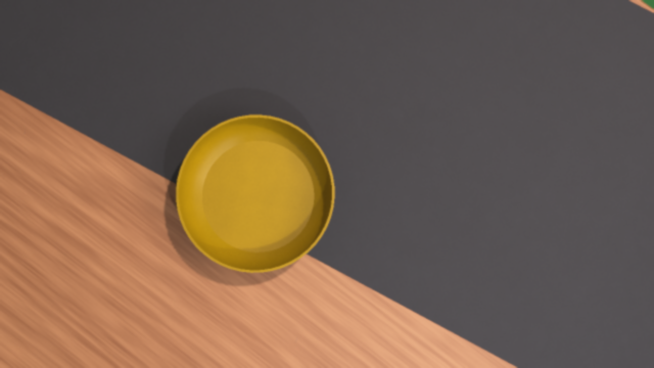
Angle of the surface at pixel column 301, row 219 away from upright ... 89°
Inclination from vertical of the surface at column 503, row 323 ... 90°
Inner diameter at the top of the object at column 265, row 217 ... 8.8 cm
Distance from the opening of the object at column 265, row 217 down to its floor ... 2.0 cm
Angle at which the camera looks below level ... 84°
